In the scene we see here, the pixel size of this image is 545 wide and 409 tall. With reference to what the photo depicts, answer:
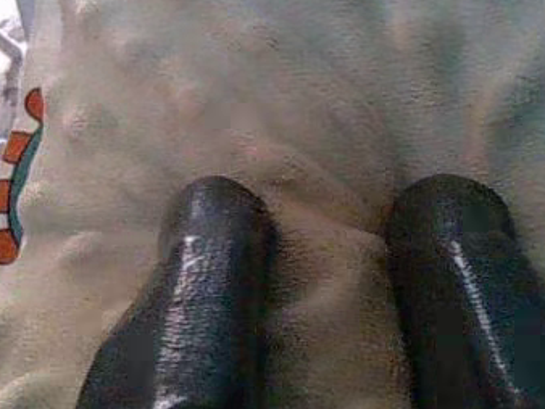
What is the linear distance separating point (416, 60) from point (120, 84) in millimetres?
56

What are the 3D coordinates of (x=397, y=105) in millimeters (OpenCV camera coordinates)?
(20, -16, 102)

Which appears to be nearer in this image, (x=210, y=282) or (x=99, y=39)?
(x=210, y=282)

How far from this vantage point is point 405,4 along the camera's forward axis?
0.10 meters

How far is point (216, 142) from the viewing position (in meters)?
0.11

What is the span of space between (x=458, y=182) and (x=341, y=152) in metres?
0.02

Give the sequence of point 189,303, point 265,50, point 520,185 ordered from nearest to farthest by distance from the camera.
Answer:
1. point 189,303
2. point 520,185
3. point 265,50

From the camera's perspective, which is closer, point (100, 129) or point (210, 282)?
point (210, 282)

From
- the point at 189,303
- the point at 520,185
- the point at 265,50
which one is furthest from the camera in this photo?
the point at 265,50

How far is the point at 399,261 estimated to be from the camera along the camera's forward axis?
0.08 meters

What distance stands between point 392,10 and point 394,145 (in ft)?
0.07

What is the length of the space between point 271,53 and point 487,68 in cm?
3.6

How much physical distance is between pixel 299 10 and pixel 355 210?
3.7cm

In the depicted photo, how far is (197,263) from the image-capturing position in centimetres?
7.6

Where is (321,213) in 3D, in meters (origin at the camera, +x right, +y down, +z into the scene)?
(0.007, 0.001, 0.097)

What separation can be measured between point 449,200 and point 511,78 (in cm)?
2.5

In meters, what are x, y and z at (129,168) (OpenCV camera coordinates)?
(-0.026, -0.007, 0.120)

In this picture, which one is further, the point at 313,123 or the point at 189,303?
the point at 313,123

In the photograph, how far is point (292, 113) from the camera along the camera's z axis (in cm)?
10.6

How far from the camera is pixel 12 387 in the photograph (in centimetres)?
10.4

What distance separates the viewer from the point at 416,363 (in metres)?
0.08

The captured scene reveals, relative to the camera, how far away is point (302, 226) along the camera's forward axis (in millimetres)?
94

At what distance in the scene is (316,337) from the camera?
0.270 feet
